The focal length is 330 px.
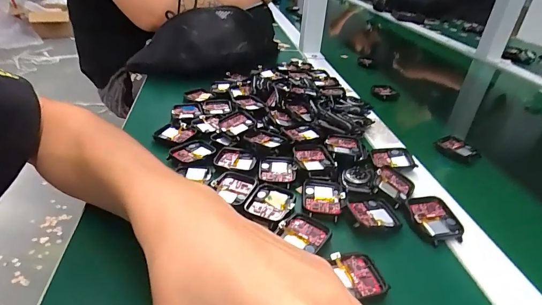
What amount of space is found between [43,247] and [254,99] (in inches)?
44.08

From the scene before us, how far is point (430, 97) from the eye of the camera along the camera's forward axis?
1.40 meters

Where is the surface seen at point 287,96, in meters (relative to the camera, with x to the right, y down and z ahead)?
(0.023, -0.077, 0.456)

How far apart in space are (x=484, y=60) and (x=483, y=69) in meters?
0.02

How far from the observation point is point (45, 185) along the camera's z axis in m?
1.41

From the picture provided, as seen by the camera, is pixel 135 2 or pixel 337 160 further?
pixel 135 2

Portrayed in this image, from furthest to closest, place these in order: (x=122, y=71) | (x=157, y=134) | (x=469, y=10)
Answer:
(x=469, y=10) → (x=122, y=71) → (x=157, y=134)

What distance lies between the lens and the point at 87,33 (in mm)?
952

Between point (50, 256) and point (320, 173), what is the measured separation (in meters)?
1.19

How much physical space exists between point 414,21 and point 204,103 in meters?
0.92

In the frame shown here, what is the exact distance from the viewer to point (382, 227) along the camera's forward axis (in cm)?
27.3

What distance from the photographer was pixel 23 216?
4.181 ft

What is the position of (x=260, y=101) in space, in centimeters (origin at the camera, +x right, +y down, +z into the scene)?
(-1.5, -6.9, 44.8)

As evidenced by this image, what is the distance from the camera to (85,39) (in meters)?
0.97

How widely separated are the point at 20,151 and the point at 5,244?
3.842 feet

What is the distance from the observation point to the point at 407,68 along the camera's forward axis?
1.68 metres

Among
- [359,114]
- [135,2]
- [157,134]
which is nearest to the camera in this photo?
[157,134]

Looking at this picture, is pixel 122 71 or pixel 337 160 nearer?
pixel 337 160

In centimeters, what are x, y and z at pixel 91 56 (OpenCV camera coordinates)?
(-53.6, -28.8, 100.0)

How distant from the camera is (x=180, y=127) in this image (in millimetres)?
397

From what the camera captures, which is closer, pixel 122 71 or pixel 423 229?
pixel 423 229

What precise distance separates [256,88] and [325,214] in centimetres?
24.4

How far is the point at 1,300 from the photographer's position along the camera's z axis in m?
1.00
